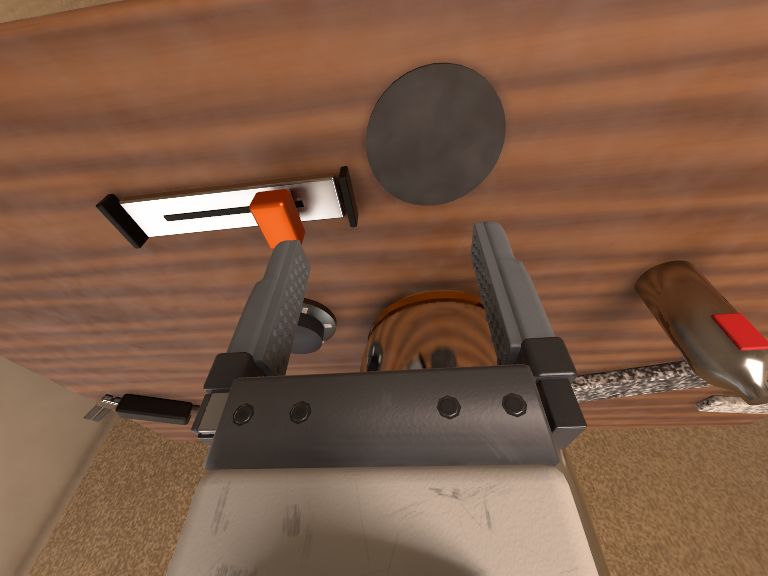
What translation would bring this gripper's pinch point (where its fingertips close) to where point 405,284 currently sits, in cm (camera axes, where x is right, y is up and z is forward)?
(3.0, -1.2, 31.5)

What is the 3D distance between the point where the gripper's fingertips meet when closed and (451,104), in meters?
0.204

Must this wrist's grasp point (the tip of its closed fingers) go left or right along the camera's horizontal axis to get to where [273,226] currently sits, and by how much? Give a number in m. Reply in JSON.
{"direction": "left", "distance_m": 0.109}

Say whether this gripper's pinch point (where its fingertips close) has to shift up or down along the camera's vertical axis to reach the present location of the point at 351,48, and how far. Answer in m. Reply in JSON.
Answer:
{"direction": "up", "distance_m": 0.170}

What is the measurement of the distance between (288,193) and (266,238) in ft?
0.169

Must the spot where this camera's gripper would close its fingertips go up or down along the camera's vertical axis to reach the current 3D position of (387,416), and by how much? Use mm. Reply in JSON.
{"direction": "down", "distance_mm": 44}

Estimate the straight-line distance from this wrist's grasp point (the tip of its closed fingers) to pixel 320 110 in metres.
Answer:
0.211

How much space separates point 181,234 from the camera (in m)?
0.381

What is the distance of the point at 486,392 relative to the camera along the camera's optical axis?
6.5 centimetres

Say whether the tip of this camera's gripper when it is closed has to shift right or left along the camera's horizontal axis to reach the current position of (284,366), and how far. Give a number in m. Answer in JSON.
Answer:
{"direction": "left", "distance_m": 0.034}

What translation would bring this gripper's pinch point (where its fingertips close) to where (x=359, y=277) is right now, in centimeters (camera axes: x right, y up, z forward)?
(-3.5, -0.2, 30.5)

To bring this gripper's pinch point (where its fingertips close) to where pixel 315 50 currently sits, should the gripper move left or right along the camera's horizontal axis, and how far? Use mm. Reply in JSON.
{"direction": "left", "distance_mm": 55}

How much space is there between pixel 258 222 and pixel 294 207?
0.124 feet

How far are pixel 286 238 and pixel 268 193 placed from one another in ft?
0.149

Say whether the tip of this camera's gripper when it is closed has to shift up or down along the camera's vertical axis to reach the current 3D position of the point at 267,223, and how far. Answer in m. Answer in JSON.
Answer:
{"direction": "up", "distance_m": 0.045}

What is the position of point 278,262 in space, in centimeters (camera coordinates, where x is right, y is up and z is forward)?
(-4.0, 1.0, 11.7)

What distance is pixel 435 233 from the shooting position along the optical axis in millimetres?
376

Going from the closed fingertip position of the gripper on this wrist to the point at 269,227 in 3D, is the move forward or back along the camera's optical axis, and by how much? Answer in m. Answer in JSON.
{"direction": "forward", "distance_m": 0.176}

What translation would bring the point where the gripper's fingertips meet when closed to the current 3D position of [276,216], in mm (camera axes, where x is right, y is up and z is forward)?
(-103, 51, 167)

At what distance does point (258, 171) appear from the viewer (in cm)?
32.0
